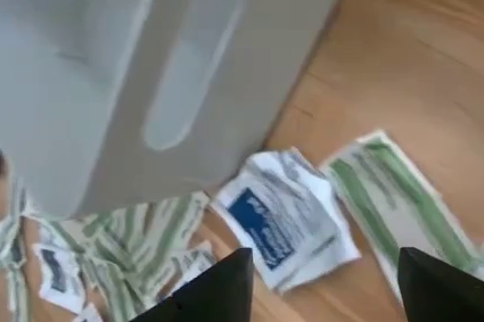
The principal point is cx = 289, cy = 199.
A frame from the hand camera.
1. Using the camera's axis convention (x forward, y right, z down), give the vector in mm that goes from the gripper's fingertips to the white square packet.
(59, -14, -8)
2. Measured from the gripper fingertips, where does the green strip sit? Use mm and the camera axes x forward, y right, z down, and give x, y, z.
(30, 28, -14)
